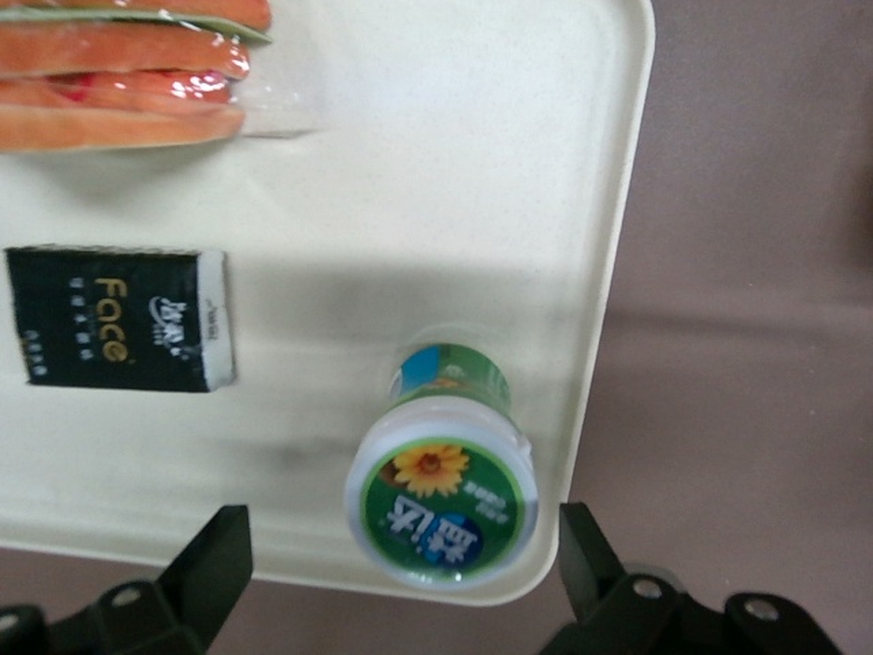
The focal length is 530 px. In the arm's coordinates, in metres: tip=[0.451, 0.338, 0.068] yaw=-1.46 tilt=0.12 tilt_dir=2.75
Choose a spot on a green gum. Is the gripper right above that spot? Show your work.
Green gum: pixel (439, 496)
Going straight down, the gripper lands at: (409, 508)
Gap right in the image ≈ 0.010 m
Gap up in the image ≈ 0.010 m
Image right, in the arm's axes = (cos(yaw), sin(yaw)) = (cos(-1.46), sin(-1.46)) = (0.111, -0.994)
Image up, in the arm's axes = (-sin(yaw), cos(yaw)) = (0.994, 0.111)
Move = gap right × image right + gap up × image up = 0.010 × (0.111, -0.994) + 0.010 × (0.994, 0.111) = (0.011, -0.009) m
Target = tip + move = (0.451, 0.338) + (0.011, -0.009) = (0.462, 0.329) m
Length of the move = √(0.011² + (-0.009)²) = 0.014 m
Lined up (within 0.02 m)? 0.014 < 0.02, so yes
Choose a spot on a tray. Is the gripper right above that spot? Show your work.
Tray: pixel (411, 205)
Going straight down, the gripper lands at: (409, 508)
Gap right in the image ≈ -0.005 m
Gap up in the image ≈ 0.087 m
Image right, in the arm's axes = (cos(yaw), sin(yaw)) = (cos(-1.46), sin(-1.46)) = (0.111, -0.994)
Image up, in the arm's axes = (-sin(yaw), cos(yaw)) = (0.994, 0.111)
Move = gap right × image right + gap up × image up = -0.005 × (0.111, -0.994) + 0.087 × (0.994, 0.111) = (0.086, 0.015) m
Target = tip + move = (0.451, 0.338) + (0.086, 0.015) = (0.537, 0.353) m
Length of the move = √(0.086² + 0.015²) = 0.087 m
Lined up (within 0.02 m)? 0.087 ≥ 0.02, so no
